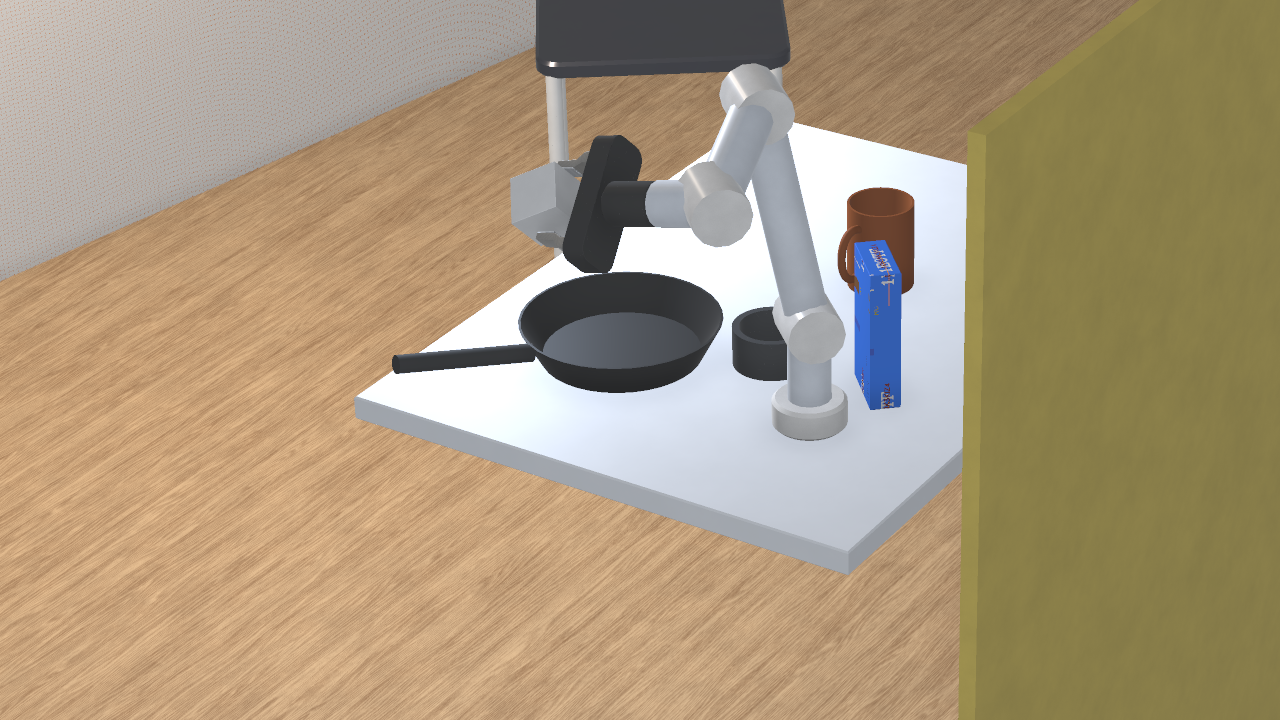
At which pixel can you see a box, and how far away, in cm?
(878,324), 380.3 cm

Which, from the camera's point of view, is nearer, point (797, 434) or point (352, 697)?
point (797, 434)

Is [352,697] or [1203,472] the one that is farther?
[352,697]

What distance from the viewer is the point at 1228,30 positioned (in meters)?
3.698

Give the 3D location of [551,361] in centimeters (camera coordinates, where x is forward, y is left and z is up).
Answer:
(390.2, 10.1, -0.2)

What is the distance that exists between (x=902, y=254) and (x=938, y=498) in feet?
4.599

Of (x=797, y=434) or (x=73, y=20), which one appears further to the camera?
(x=73, y=20)

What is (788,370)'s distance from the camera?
3.792m

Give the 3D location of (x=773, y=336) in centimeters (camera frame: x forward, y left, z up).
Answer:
(398.9, -15.6, 2.8)

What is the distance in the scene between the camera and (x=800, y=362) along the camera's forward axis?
377.0cm

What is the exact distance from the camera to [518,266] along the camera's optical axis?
20.259 ft

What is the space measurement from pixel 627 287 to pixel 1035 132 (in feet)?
2.768

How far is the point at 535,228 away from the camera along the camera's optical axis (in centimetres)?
362.5

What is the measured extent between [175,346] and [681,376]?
2.197 meters

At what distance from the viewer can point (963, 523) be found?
11.397 feet

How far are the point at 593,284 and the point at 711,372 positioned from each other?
214 mm

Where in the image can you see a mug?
[879, 223]

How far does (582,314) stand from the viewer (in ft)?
13.328

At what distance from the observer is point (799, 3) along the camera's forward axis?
7196 millimetres
